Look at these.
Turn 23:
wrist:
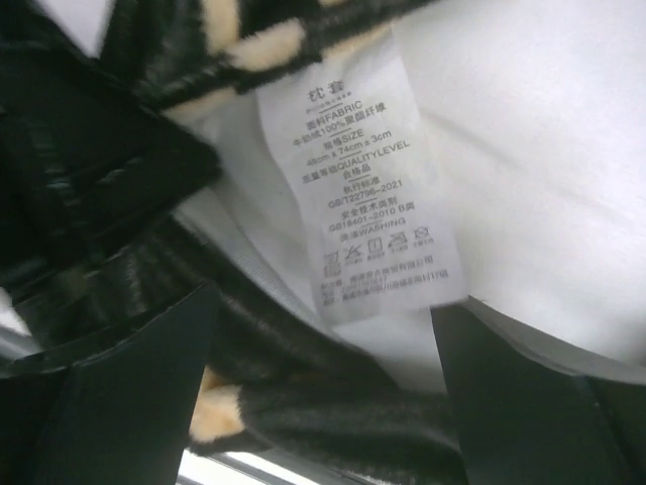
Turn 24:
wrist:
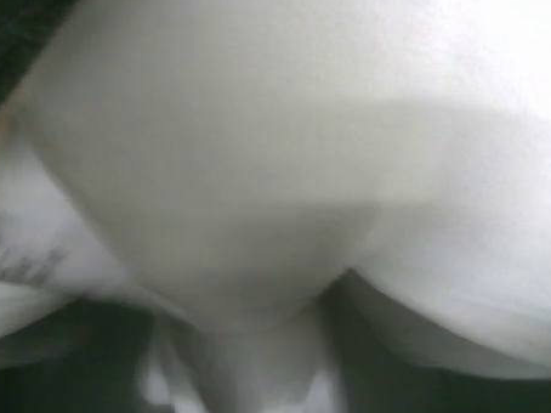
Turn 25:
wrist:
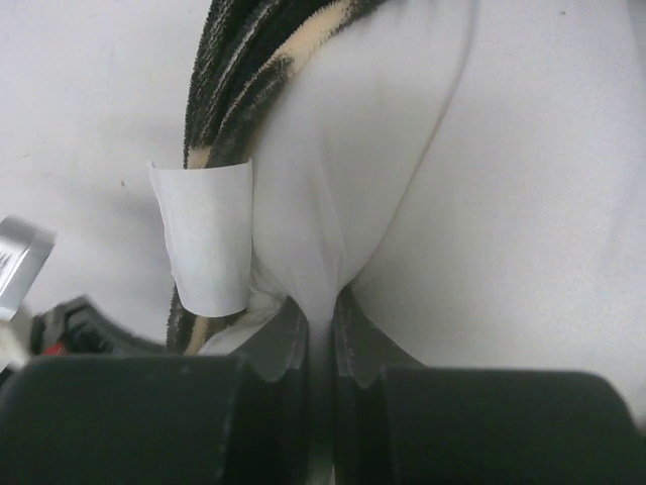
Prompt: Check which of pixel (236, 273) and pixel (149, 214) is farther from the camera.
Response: pixel (149, 214)

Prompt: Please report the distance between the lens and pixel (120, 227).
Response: 38.4cm

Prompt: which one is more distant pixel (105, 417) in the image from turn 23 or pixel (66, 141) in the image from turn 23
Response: pixel (66, 141) in the image from turn 23

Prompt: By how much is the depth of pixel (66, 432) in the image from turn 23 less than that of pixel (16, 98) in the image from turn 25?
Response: 32.9cm

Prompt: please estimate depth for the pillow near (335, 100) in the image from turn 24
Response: 10.8cm

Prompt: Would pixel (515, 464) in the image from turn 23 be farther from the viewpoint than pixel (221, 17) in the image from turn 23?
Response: no

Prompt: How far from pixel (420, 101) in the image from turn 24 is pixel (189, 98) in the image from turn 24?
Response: 5.2cm

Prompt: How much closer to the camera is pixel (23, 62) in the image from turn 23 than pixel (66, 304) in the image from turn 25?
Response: 14.3cm

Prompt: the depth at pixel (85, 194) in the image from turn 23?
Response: 11.2cm

